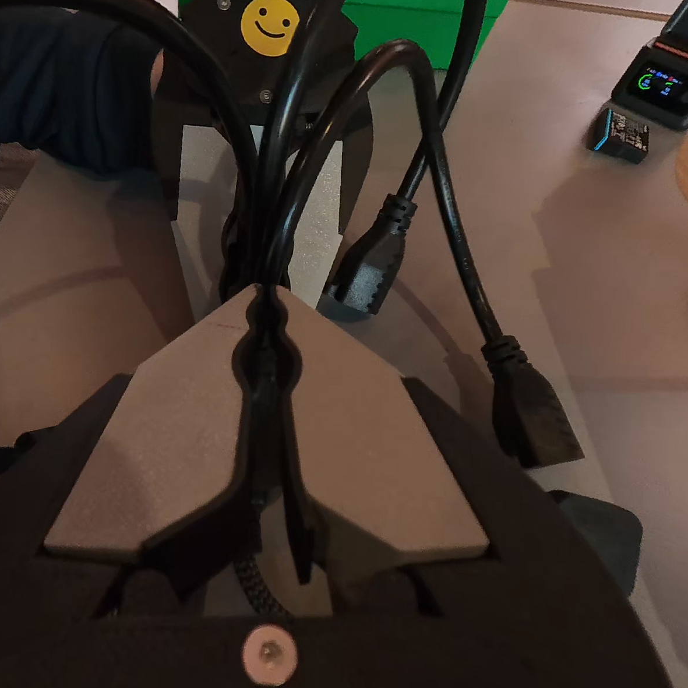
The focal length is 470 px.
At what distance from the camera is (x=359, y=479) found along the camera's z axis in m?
0.076

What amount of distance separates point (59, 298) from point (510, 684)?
25.9 centimetres

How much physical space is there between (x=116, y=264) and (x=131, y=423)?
211 mm

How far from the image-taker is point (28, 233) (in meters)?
0.254

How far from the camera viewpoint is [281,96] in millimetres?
128

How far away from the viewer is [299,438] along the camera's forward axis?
0.082m

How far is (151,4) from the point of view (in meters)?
0.094

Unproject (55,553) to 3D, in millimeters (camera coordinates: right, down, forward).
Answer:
(-39, 28, 59)

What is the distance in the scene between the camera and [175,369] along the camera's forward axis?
0.093 metres

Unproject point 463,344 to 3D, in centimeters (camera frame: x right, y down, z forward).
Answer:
(6.3, 0.0, 28.1)

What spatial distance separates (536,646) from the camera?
60 millimetres

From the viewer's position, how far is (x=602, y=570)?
2.75 inches

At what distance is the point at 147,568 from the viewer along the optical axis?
0.060 metres

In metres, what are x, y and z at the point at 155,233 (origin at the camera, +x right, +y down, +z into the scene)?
(-0.120, -0.069, 0.277)
